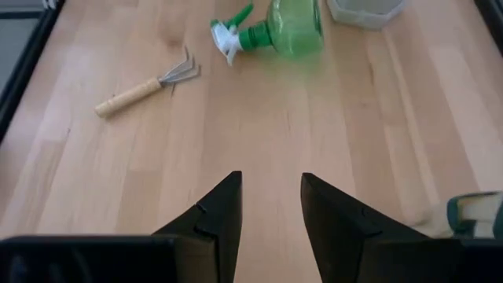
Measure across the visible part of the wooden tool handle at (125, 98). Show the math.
Actual span ≈ 9.2 cm
Opposite edges: (96, 113), (158, 82)
Span in pixels = √((158 − 96)² + (113 − 82)²) = 69 px
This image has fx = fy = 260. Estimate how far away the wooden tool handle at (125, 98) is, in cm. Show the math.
Depth = focal length × actual span / span in pixels = 260 × 9.2 / 69 = 34.7 cm
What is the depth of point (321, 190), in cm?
8.6
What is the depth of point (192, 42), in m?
0.405
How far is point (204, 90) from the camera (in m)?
0.365
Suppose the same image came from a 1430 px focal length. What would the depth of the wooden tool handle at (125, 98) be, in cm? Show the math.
Depth = focal length × actual span / span in pixels = 1430 × 9.2 / 69 = 190.7 cm
